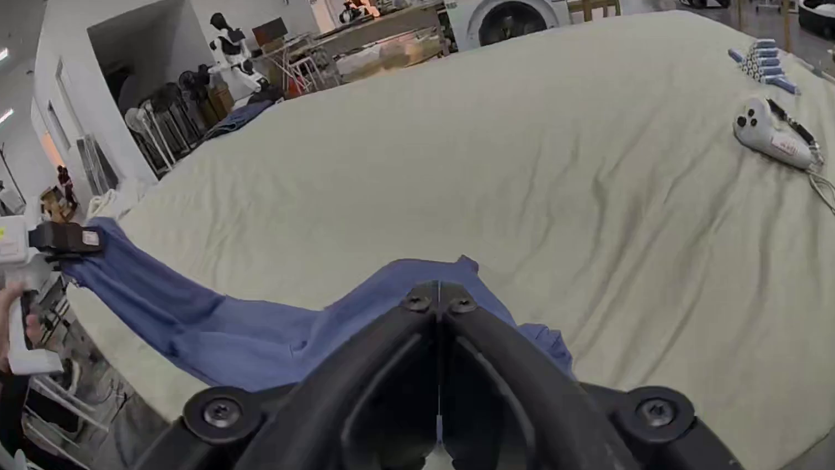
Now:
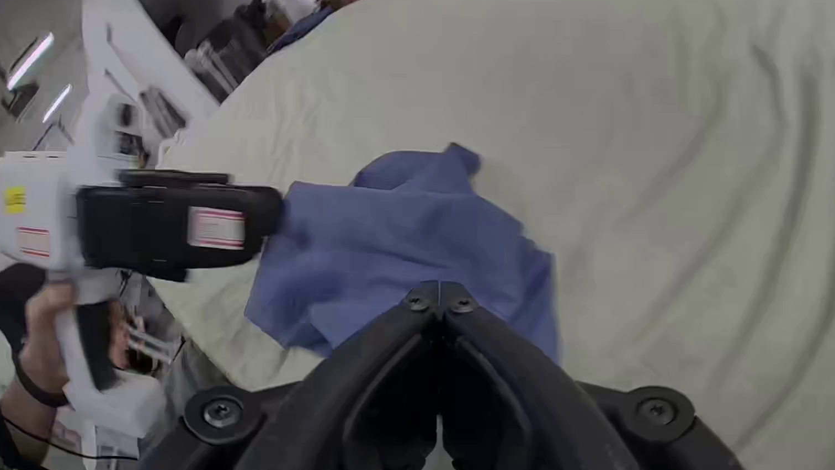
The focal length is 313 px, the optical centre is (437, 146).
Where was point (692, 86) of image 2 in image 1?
[531, 223]
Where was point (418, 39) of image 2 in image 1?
[335, 159]
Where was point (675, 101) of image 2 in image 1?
[513, 236]
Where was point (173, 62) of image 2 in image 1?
[114, 116]
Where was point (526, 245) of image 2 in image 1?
hidden
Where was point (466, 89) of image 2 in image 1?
[363, 215]
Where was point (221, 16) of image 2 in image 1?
[166, 78]
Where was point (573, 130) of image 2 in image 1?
[431, 258]
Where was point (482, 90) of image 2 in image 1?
[374, 218]
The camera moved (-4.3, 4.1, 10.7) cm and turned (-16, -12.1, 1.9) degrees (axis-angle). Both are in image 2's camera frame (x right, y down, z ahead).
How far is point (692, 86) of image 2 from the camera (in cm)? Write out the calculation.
Same point in image 1: (531, 223)
Lens distortion: too large to triangulate
Estimated depth: about 20.8 cm
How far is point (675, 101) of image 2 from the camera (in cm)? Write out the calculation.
Same point in image 1: (513, 236)
Lens distortion: too large to triangulate
Estimated depth: about 21.1 cm
